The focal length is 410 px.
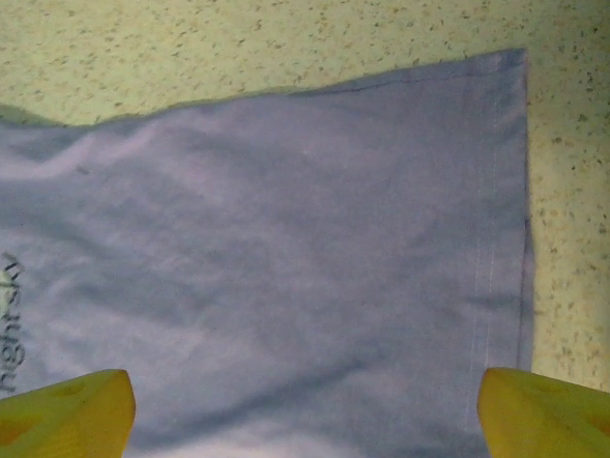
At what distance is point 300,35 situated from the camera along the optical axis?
23.5 centimetres

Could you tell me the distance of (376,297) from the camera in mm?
212

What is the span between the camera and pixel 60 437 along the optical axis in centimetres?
6.6

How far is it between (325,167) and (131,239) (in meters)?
0.130

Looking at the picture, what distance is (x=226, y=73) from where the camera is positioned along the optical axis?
0.806 ft

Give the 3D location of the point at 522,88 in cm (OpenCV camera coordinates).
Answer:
(10.8, -6.9, 20.2)

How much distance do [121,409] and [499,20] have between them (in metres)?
0.235

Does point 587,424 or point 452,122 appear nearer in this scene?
point 587,424

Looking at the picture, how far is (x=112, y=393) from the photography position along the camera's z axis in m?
0.083

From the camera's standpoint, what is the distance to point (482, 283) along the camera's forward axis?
0.653 ft

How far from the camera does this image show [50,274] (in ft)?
0.871

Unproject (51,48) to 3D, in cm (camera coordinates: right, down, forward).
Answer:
(-17.9, -12.7, 28.3)

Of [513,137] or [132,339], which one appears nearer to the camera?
[513,137]

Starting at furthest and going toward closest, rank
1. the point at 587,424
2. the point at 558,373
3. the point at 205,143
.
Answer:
the point at 205,143 > the point at 558,373 > the point at 587,424

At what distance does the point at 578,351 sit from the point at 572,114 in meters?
0.112

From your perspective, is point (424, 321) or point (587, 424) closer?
point (587, 424)

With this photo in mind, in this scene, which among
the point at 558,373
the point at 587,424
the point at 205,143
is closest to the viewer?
the point at 587,424

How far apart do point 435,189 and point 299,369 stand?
0.392ft

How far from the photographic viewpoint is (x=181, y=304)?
239mm

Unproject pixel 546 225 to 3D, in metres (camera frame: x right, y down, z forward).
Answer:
(0.116, -0.002, 0.195)

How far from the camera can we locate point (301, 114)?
231 millimetres

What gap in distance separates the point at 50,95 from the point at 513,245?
0.308 metres

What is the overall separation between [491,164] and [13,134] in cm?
31.3
